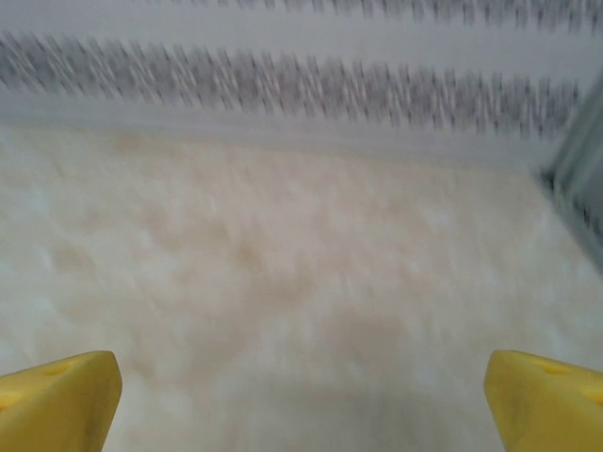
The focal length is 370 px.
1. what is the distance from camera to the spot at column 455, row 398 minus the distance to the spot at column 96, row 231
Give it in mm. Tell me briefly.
Just about -113 millimeters.
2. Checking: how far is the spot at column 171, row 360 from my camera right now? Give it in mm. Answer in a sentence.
That's 264 millimeters.
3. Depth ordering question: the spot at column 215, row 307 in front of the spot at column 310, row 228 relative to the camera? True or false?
true
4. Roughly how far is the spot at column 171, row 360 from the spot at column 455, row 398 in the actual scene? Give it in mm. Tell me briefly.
Somewhere around 201 millimeters.
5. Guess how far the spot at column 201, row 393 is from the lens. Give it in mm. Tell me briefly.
Roughly 247 millimeters.
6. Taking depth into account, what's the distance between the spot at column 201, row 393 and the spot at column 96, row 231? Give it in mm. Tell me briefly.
approx 211 millimeters
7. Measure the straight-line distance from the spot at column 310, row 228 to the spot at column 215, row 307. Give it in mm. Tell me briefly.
~134 millimeters
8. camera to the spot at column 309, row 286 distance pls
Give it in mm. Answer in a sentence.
The camera is 325 millimeters from the spot at column 309, row 286.
